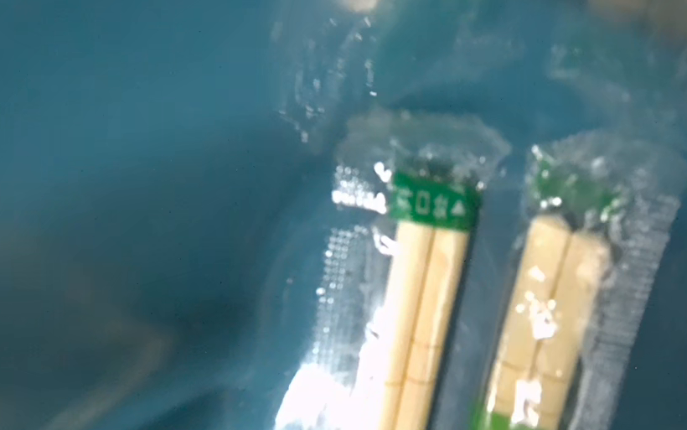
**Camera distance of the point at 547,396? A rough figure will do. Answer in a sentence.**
The point at 547,396 has a depth from the camera of 8 centimeters.

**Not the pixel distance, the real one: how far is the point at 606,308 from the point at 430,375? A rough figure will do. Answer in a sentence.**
In the real scene, the point at 606,308 and the point at 430,375 are separated by 3 centimeters, point to point.

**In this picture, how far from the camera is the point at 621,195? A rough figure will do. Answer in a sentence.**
The distance between the lens and the point at 621,195 is 7 centimeters.

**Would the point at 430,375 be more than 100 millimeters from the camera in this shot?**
no

